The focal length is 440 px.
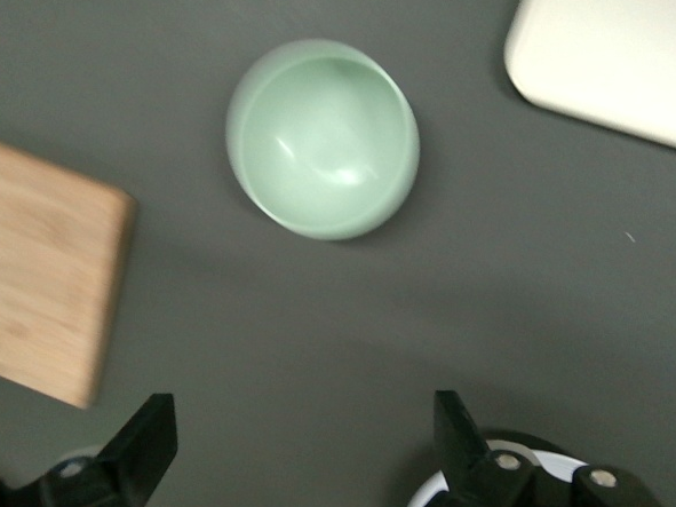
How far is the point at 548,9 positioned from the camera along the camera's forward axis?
0.32 m

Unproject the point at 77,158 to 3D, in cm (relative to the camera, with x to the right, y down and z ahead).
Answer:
(-24.4, -8.9, 40.8)

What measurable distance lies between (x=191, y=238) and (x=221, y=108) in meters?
0.12

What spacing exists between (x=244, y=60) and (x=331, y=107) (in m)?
0.09

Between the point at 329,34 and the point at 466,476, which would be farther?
the point at 329,34

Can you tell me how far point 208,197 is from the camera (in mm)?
403

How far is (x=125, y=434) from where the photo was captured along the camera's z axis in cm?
12.1

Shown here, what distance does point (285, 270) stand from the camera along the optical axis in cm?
41.1

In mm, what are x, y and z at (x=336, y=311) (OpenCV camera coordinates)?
(-1, 54, 414)

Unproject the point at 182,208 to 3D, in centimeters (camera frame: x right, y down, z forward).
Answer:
(-14.4, -4.1, 40.8)

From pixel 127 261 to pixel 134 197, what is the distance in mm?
64

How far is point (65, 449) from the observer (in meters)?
0.50

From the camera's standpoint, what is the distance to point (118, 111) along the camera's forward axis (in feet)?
1.29

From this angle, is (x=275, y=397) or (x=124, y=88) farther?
(x=275, y=397)

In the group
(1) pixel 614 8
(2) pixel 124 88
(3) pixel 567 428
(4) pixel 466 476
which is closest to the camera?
(4) pixel 466 476

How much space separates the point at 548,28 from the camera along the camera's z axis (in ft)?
1.07

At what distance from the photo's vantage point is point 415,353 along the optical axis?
0.41 meters

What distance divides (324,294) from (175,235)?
0.495ft

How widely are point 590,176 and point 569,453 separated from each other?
0.853ft

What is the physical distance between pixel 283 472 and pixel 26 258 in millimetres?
336

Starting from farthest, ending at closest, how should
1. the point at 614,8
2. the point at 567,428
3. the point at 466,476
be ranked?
the point at 567,428
the point at 614,8
the point at 466,476

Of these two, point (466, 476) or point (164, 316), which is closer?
point (466, 476)

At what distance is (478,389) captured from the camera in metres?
0.42
